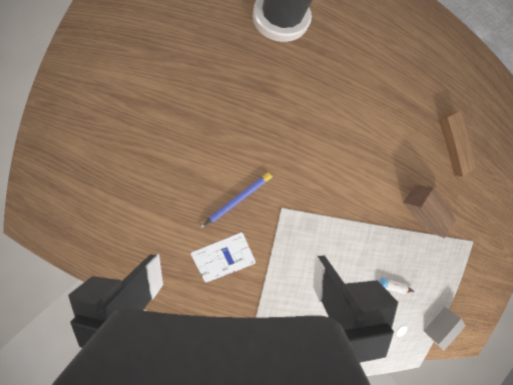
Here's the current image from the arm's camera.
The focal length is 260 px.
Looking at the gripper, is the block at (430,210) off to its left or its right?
right

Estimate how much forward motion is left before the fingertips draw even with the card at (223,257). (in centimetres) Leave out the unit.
24.5

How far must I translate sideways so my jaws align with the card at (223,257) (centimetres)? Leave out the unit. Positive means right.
-3.7

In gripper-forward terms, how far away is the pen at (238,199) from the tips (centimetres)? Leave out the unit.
23.9

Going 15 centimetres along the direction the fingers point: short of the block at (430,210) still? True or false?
true

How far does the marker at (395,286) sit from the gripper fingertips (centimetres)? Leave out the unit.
39.3

